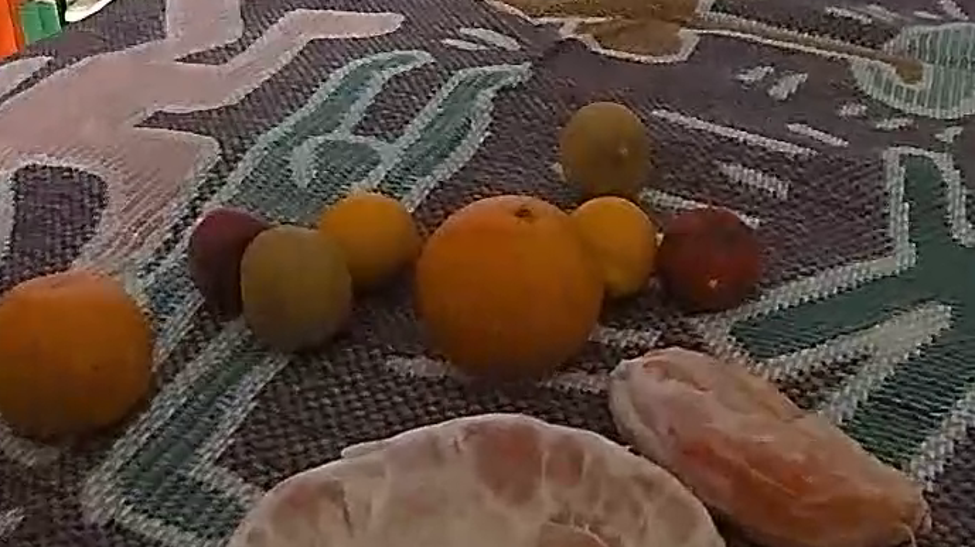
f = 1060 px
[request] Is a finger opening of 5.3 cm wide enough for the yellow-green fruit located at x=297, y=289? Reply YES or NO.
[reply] YES
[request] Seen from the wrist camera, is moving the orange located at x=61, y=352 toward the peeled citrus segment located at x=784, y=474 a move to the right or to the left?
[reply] right
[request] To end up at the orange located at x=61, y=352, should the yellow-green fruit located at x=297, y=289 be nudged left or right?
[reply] left
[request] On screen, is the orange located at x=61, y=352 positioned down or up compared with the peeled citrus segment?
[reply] up
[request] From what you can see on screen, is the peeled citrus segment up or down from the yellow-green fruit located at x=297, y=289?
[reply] down
